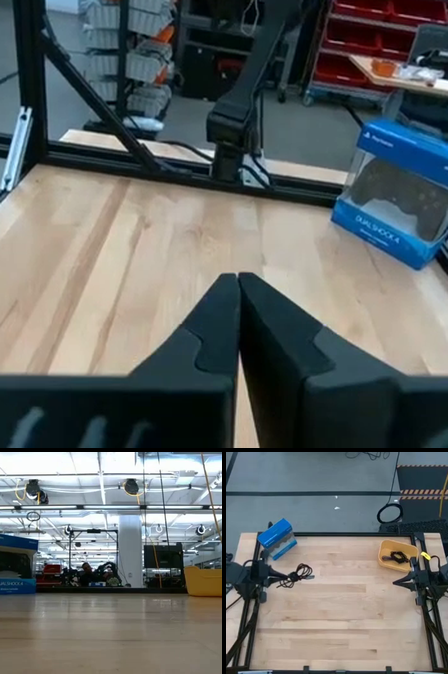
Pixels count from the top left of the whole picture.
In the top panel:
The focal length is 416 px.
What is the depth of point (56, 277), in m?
0.536
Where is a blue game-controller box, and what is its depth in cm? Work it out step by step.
Location: (408, 196)
Endpoints: (382, 248), (428, 136)
Size in pixels = √((428 − 382)² + (248 − 136)²) = 121 px
Real size ≈ 18.9 cm
Depth = focal length × real size ÷ size in pixels = 416 × 18.9 ÷ 121 = 65.0 cm
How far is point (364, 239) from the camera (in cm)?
70.6
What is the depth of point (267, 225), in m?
0.710
